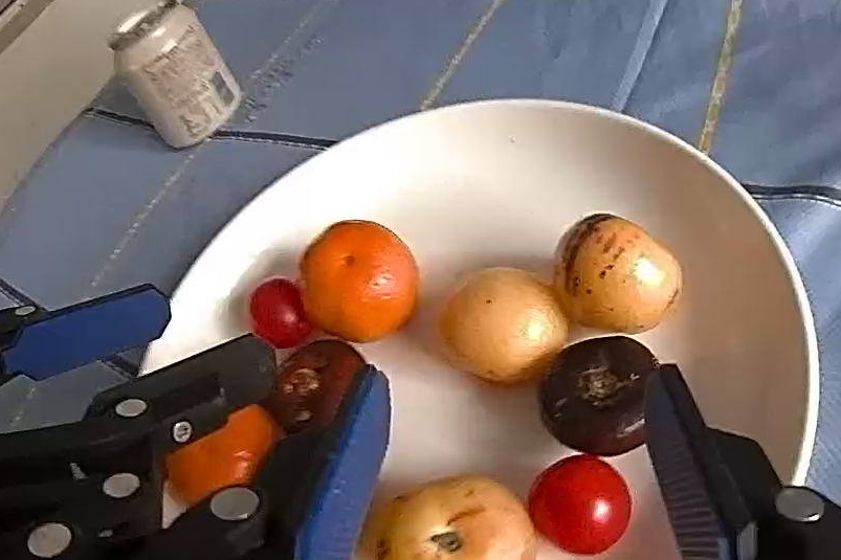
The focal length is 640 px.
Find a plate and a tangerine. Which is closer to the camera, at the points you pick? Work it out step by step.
Plate: at (486, 182), depth ≈ 28.8 cm
Tangerine: at (358, 272), depth ≈ 22.9 cm
Compare the depths: 22.9 < 28.8
Closer: tangerine
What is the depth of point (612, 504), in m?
0.171
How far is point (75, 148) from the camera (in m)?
0.426
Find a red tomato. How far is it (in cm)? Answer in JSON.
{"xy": [579, 499], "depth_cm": 17.1}
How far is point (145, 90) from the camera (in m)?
0.351
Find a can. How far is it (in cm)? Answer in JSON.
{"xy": [167, 54], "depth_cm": 34.2}
